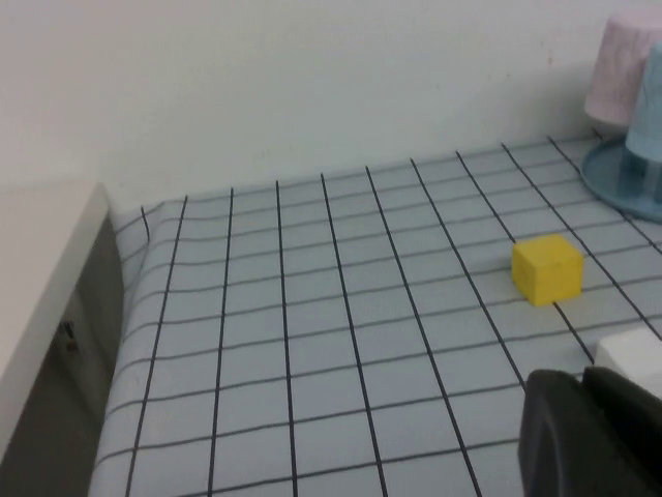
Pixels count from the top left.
the stand seen at (621, 181) depth (cm)	58.6
the spot at pixel (363, 196) depth value (cm)	63.5
measured depth of the spot at pixel (634, 46) (cm)	52.1
depth reading for the spot at pixel (243, 231) (cm)	60.5
